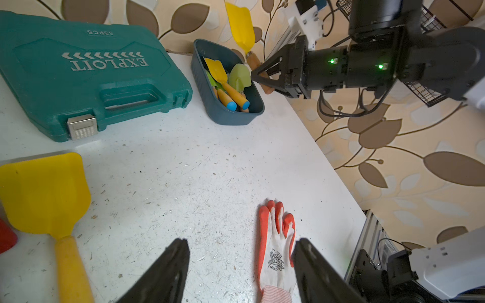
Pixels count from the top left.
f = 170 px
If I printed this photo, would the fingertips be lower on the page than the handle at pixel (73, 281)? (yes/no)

No.

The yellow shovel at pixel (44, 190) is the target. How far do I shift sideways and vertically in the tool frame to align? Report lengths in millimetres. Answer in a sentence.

It's 246 millimetres left and 47 millimetres down in the gripper's frame.

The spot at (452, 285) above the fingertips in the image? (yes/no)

No.

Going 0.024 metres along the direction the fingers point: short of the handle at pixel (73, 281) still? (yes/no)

yes

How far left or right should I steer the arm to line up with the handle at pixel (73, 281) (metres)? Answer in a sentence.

The side-to-side move that centers the gripper on the handle at pixel (73, 281) is 0.185 metres left.

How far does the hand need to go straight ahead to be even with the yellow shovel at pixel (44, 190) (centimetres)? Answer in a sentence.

Projected onto the approach axis, the distance from the fingertips to the yellow shovel at pixel (44, 190) comes to 10.5 centimetres.

